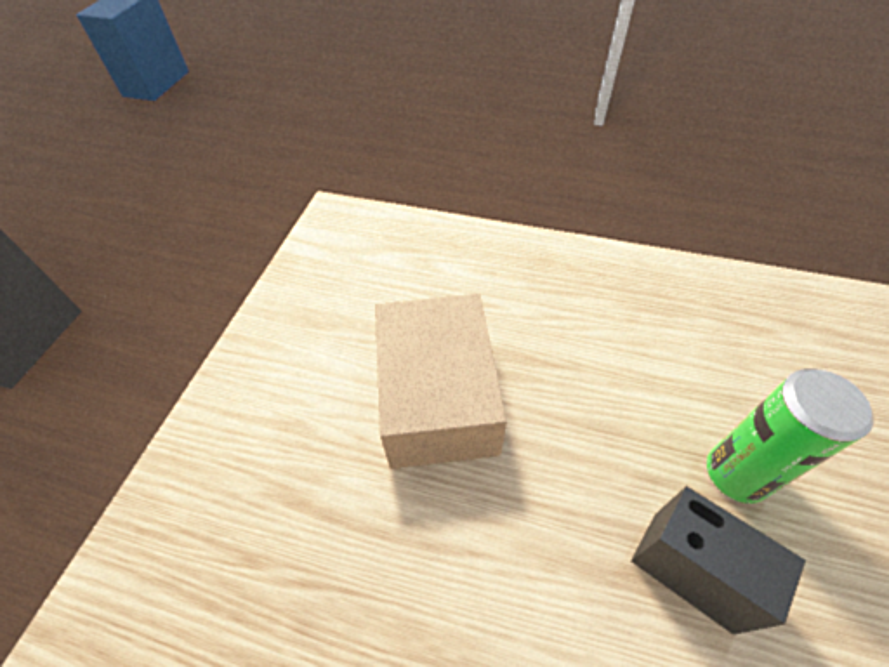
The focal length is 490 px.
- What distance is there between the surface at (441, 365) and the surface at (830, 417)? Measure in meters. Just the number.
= 0.27
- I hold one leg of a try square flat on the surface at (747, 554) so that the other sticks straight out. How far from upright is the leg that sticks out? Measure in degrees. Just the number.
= 0
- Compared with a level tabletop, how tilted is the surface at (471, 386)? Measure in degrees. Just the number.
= 0
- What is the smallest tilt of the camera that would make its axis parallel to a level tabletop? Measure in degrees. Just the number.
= 54
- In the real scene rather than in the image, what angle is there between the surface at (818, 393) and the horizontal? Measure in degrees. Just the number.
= 0
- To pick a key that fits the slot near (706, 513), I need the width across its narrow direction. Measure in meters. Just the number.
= 0.01
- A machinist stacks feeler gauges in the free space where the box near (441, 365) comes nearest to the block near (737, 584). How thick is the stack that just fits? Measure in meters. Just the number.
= 0.13
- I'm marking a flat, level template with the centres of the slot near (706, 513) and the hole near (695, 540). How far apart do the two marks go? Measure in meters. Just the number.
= 0.02
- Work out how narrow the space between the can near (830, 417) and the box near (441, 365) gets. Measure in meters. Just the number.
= 0.18
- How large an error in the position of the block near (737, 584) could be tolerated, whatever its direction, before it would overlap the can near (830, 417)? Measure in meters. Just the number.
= 0.05
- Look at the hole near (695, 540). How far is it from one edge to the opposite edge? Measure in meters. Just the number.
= 0.01
